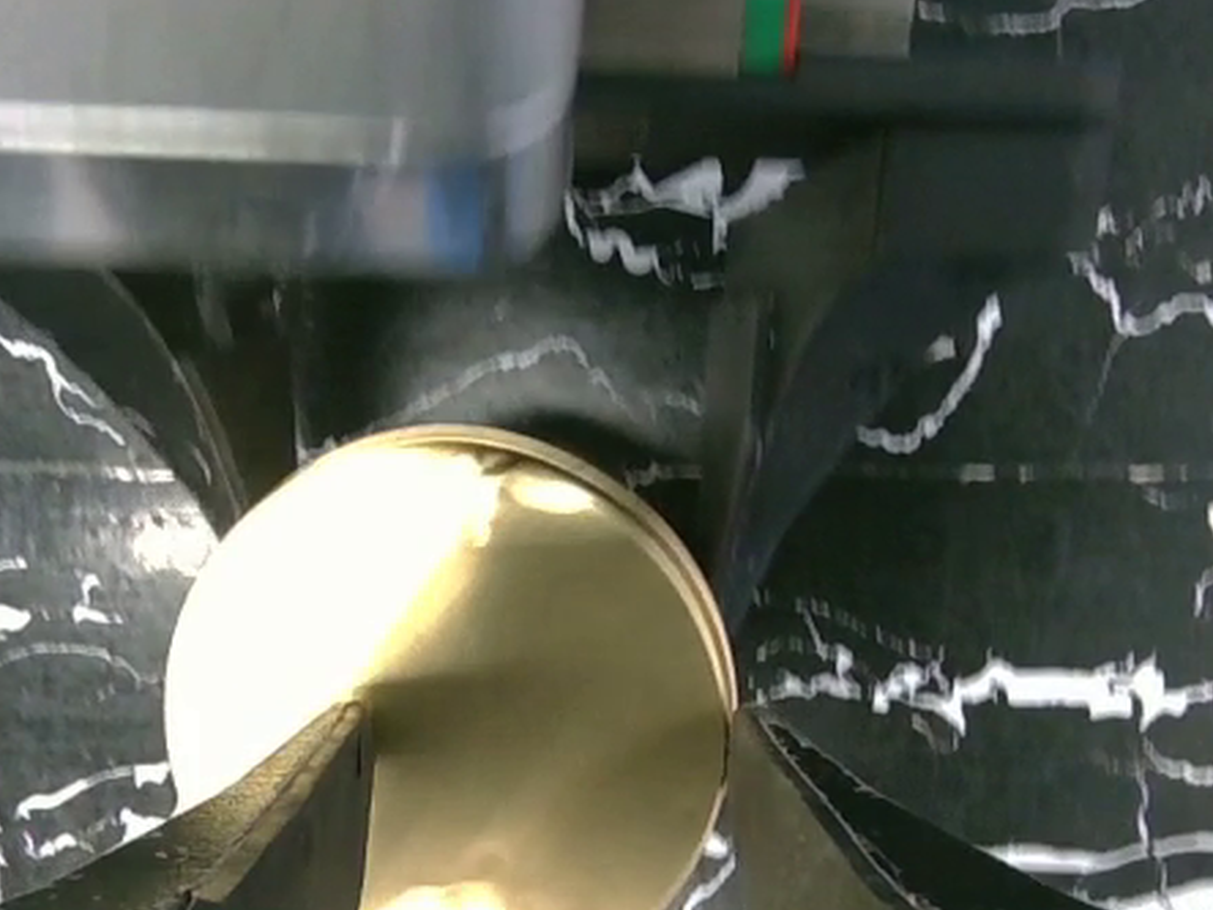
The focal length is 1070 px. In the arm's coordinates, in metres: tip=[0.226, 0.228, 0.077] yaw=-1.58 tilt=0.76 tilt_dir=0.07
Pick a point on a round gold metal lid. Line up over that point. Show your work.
Round gold metal lid: pixel (449, 577)
Going straight down, the gripper lands at: (548, 726)
Error right in the image ≈ -0.014 m
Error up in the image ≈ 0.021 m
Image right, in the arm's axes = (cos(yaw), sin(yaw)) = (cos(-1.58), sin(-1.58)) = (-0.009, -1.000)
Image up, in the arm's axes = (-sin(yaw), cos(yaw)) = (1.000, -0.009)
Move = error right × image right + error up × image up = -0.014 × (-0.009, -1.000) + 0.021 × (1.000, -0.009) = (0.021, 0.014) m
Target = tip + move = (0.226, 0.228) + (0.021, 0.014) = (0.247, 0.242) m
Length of the move = √(0.021² + 0.014²) = 0.025 m
Already lined up (within 0.02 m)? 0.025 ≥ 0.02, so no
